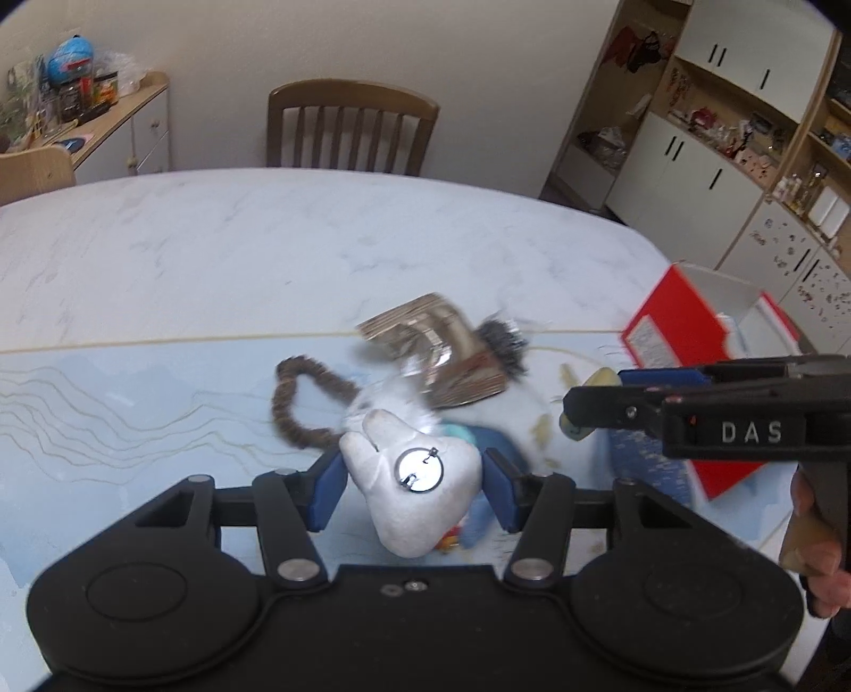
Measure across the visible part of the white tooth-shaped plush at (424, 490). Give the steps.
Physical span ≈ 4.4 cm
Endpoints: (364, 433), (457, 522)
Span in pixels = √((457 - 364)² + (522 - 433)²) = 129 px
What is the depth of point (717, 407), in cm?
8.8
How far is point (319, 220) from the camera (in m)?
0.375
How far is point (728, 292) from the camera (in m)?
0.367
